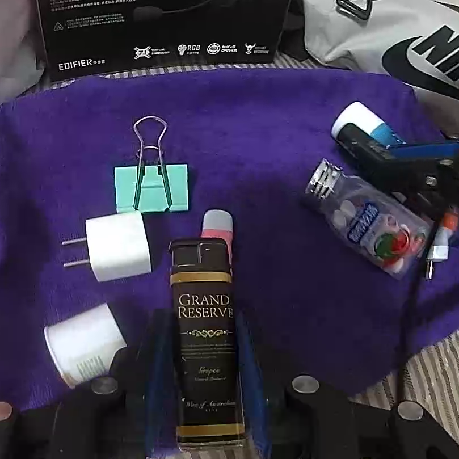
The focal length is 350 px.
Which side of the white roll, left or right, should a spoon go if it must sit between the white roll and the black Grand Reserve lighter in the picture? Answer: right
Which direction of camera yaw, right or left, would take the white roll farther from the middle of the image? Answer: right
Dragging both straight at the camera, does the white roll reach it after the teal binder clip? Answer: no
If you trim the photo inward from its right edge, which gets cut off first, the white charger plug or the black Grand Reserve lighter? Answer: the black Grand Reserve lighter
If the robot shifts sideways to the camera's right, does it go away from or toward the white charger plug? Answer: away from
